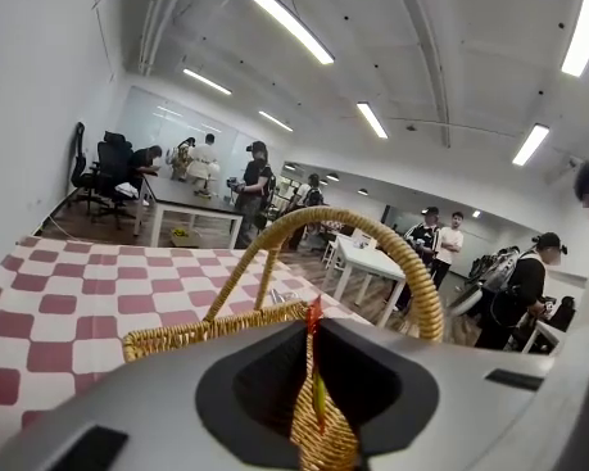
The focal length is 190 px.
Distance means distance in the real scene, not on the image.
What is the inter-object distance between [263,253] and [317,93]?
4.68 meters

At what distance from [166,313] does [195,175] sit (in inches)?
140.72

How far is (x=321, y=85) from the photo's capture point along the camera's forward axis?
3.57 meters

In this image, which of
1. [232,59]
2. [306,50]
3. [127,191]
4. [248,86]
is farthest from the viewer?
[248,86]

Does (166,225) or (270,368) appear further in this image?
(166,225)

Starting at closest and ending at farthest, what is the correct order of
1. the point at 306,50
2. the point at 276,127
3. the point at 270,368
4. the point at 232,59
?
the point at 270,368
the point at 306,50
the point at 232,59
the point at 276,127

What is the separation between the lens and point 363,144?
460.8 centimetres

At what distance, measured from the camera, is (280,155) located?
5999 millimetres

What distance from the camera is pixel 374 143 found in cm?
444.9

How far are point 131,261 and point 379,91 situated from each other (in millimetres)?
4405

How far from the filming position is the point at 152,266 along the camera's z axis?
53.0cm

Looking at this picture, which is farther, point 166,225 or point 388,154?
point 388,154

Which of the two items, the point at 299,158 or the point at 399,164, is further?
the point at 299,158

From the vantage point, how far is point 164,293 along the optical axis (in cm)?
45.2

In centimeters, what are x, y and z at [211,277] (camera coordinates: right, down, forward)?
(-27.2, 14.0, 60.6)

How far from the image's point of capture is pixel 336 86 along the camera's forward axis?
134.95 inches

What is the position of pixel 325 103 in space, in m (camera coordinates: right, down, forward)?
(0.762, -3.423, 4.319)

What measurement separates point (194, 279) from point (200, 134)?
208.05 inches

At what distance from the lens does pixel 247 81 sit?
400.9cm

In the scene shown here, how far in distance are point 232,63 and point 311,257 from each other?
486.4cm

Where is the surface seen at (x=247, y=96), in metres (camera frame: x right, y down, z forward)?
(-1.399, -3.893, 4.648)

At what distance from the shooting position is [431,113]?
9.335ft

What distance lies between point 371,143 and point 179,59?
526.5 cm
